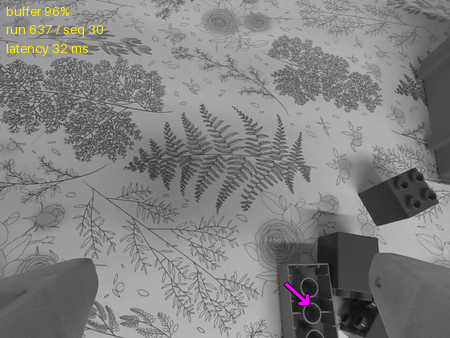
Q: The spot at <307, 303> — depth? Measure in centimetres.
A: approx. 18.6 centimetres
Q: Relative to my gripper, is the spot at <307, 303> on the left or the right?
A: right
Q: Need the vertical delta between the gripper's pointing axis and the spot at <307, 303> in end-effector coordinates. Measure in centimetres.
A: down by 9.1 centimetres
